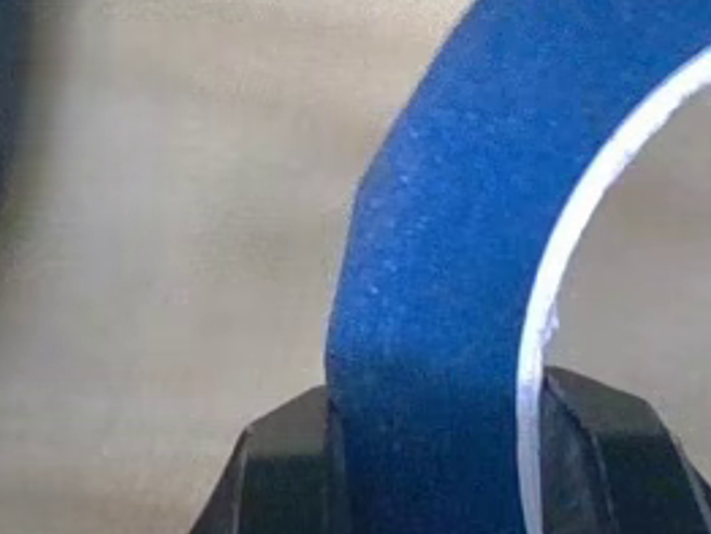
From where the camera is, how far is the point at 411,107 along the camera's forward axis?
0.102m

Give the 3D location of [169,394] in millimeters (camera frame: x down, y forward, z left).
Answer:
(17, 140, 24)

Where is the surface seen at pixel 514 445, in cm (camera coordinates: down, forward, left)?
(1.6, 9.8, -1.5)

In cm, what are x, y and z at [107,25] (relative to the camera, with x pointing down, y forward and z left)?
(-3.3, 14.7, 3.4)

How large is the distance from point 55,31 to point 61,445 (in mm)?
56

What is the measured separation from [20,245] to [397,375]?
0.064 m

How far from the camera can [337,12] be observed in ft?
0.497

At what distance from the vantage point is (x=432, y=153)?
0.100 m

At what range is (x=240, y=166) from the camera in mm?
147

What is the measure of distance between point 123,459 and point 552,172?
70 mm

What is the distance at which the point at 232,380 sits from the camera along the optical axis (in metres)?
0.142

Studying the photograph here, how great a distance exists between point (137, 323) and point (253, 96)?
0.116 feet

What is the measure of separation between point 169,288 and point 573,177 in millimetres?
63

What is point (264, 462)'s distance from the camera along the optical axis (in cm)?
8.2

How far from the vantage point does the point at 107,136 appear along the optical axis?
0.144m

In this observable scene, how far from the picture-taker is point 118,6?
14.8 centimetres

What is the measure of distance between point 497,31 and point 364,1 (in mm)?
53

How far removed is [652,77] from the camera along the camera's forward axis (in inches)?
4.01
